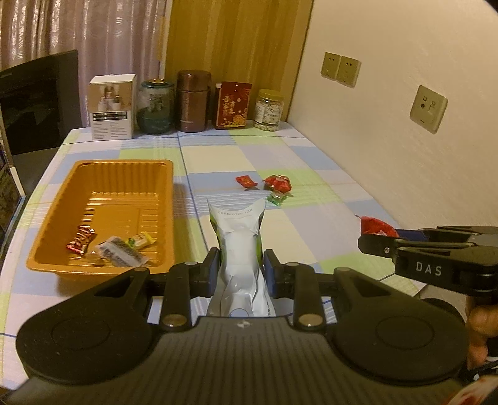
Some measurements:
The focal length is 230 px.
<question>If every pixel's x is replaced by image width minus x, does the red wrapper then sit to the right or left of the brown canister?</question>
<answer>Right.</answer>
<question>If the camera turned toward the white box at 112,106 and badly overshot, from which edge of the view would the white box at 112,106 leave, right or left?</question>
<answer>Right.</answer>
<question>With sorted(objs, key=lambda o: o.x), would the orange tray at 102,165 appear after or before a detection at the image's centre column?</question>
<answer>Before.</answer>
<question>Would moving the white packet at 123,251 leftward in the camera view bring it horizontally closer to the nut jar?</question>
<answer>No.</answer>
<question>If the nut jar tows the red wrapper behind it, which way is the pair heading in the image, right or left?</question>
<answer>Right.</answer>
<question>Calling sorted(objects, key=lambda o: o.y) on pixel coordinates with y pointing down, which is last, the red wrapper or the brown canister?</question>
<answer>The red wrapper.</answer>
